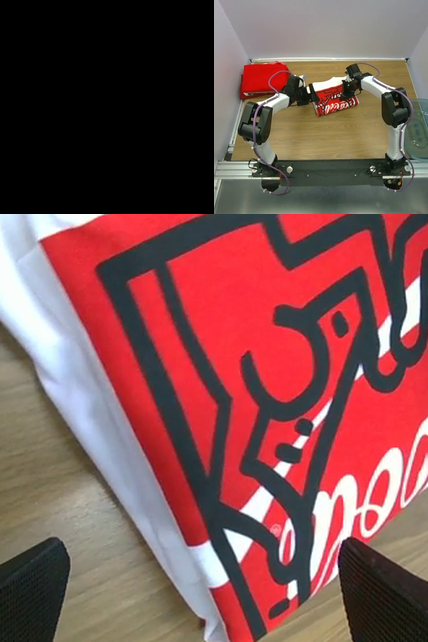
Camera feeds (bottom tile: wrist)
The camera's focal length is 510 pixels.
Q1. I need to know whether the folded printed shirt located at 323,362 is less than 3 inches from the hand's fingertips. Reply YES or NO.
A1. NO

